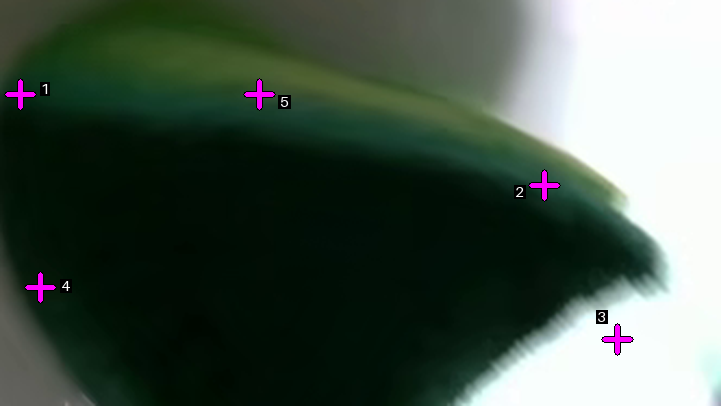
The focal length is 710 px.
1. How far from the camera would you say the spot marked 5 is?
8.8 centimetres
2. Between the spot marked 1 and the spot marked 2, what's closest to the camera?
the spot marked 1
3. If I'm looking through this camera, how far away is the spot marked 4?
8.3 centimetres
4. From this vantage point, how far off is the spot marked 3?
12.4 centimetres
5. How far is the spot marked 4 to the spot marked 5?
3.6 centimetres
